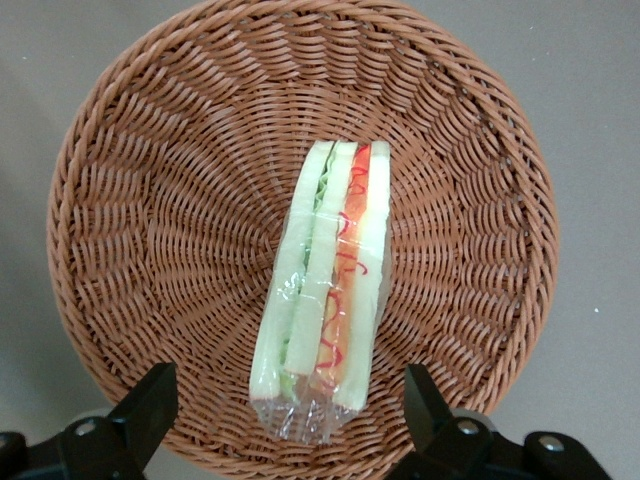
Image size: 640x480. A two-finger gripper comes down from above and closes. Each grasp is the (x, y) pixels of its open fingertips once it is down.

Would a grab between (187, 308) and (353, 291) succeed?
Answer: No

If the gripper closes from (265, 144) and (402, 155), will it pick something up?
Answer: No

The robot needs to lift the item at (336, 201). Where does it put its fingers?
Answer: [[236, 304], [407, 310]]

